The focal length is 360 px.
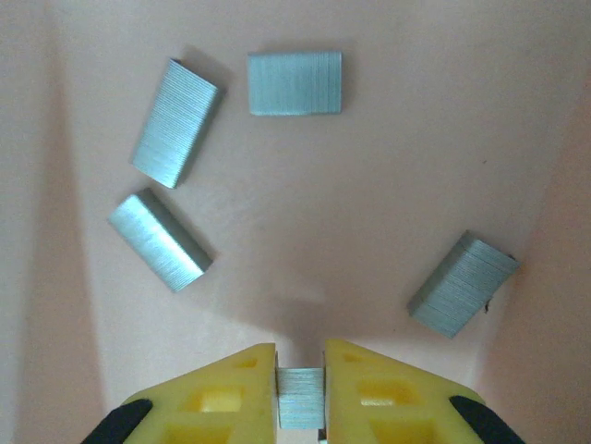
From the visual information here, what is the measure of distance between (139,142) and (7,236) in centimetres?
5.7

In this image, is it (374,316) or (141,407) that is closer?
(141,407)

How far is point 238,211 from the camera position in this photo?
0.301 ft

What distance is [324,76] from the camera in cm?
7.3

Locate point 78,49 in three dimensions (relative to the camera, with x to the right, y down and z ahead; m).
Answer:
(-0.050, -0.040, 0.083)

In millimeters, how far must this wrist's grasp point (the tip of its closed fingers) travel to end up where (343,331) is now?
14

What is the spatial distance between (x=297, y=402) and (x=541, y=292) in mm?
63

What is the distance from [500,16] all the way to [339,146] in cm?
4.0

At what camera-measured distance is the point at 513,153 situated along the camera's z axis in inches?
3.05

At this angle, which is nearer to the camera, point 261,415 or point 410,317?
point 261,415

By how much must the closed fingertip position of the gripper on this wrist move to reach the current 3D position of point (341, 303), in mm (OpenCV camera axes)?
(11, -14, 3)

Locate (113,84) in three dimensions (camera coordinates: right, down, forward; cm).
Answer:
(-4.3, -3.3, 8.5)

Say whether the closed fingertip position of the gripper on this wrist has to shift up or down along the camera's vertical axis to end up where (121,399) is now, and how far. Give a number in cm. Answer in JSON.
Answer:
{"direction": "down", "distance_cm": 2.5}

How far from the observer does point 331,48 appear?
7.6 centimetres

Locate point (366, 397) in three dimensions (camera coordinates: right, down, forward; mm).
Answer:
(14, 35, 72)

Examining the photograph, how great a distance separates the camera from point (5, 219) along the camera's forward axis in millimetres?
103

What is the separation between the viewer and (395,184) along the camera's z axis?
8.4 centimetres

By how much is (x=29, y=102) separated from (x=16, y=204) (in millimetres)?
30

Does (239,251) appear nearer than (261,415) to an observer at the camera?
No

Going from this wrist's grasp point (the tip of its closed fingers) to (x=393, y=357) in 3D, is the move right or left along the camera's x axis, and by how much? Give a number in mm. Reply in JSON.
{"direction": "right", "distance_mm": 26}

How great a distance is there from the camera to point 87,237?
0.10 m

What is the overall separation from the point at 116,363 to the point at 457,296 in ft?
0.34

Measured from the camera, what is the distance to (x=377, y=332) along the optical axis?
98 millimetres

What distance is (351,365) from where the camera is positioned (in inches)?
3.00

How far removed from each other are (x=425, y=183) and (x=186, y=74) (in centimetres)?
5.8
